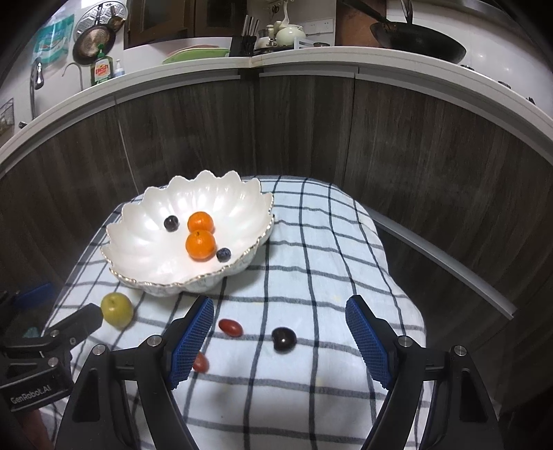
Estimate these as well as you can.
* **the scalloped bowl near (138, 221) depth value:** 0.335 meters
* **the spot at pixel (280, 252)/the dark cherry near (283, 339) closer to camera:** the dark cherry near (283, 339)
* **larger camera distance the spot at pixel (289, 134) or the red tomato near (230, 327):** the spot at pixel (289, 134)
* **camera-to-spot at pixel (311, 419) distance:** 0.148 meters
* **farther object (the spot at pixel (212, 258) | the spot at pixel (195, 414)):** the spot at pixel (212, 258)
* **the spot at pixel (296, 219) vs the spot at pixel (357, 372) nearer:** the spot at pixel (357, 372)
